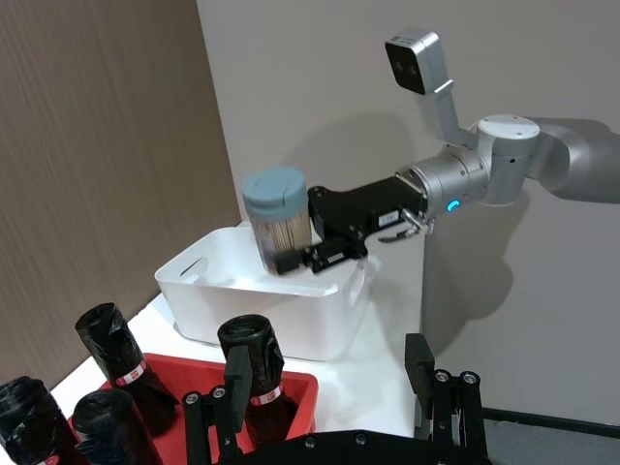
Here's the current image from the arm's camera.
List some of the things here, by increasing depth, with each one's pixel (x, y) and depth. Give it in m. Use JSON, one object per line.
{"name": "black plastic-wrapped bottle", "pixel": [108, 425], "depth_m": 0.264}
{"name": "black plastic-wrapped bottle", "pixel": [34, 429], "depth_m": 0.300}
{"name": "black plastic-wrapped bottle", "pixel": [269, 415], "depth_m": 0.360}
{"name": "black plastic-wrapped bottle", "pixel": [104, 329], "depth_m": 0.375}
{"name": "red plastic tray", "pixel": [181, 376], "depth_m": 0.452}
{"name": "white plastic bin", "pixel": [222, 276], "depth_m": 0.716}

